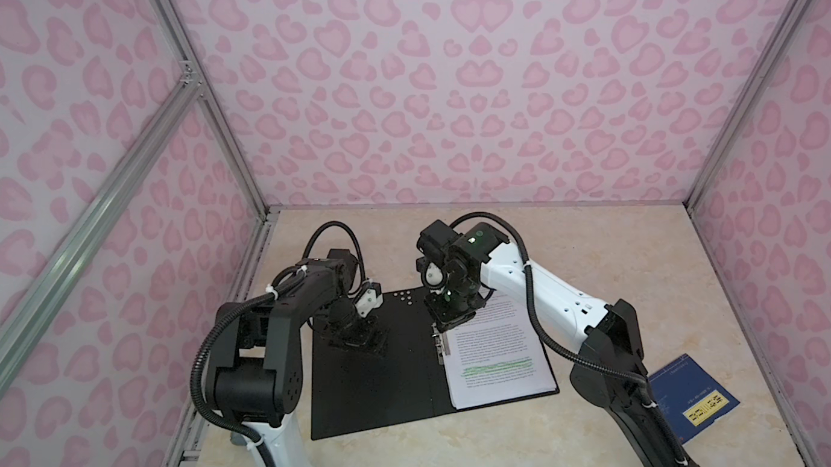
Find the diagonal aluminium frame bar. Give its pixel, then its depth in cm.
(3, 354), 52.8 cm
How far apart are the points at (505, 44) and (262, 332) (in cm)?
73.2
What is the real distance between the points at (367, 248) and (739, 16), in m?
0.943
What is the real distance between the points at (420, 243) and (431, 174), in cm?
46.1
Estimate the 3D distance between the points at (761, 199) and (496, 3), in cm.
72.3
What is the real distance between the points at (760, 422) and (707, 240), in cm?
50.4
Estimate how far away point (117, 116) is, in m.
0.749
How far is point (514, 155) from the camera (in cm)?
114.7
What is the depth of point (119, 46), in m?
0.755
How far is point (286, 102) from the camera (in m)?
1.017
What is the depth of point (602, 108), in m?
1.050
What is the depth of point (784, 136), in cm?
94.3
